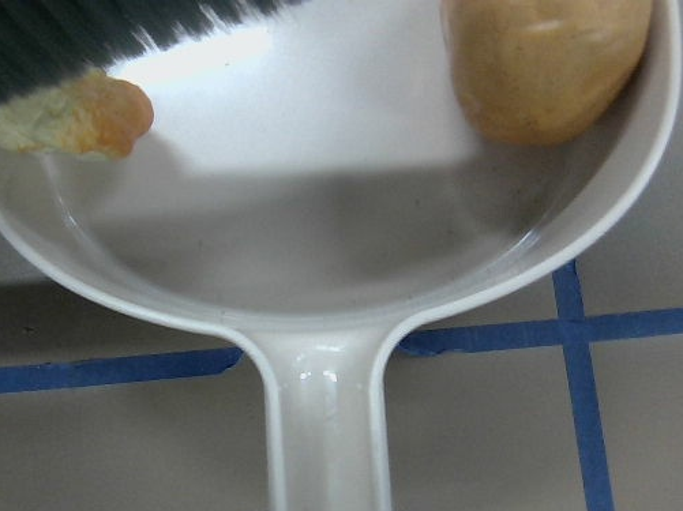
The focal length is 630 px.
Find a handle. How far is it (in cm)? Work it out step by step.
Location: (323, 378)
Edge pixels: (270, 494), (389, 492)
Size in pixels = sqrt((389 - 270)^2 + (494 - 492)^2) = 119 px
Actual size: about 2.8 cm
Distance from the camera = focal length * actual size / size in pixels = 630 * 2.8 / 119 = 14.8 cm
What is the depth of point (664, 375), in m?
0.236
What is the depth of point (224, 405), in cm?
23.6
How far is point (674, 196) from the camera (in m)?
0.247
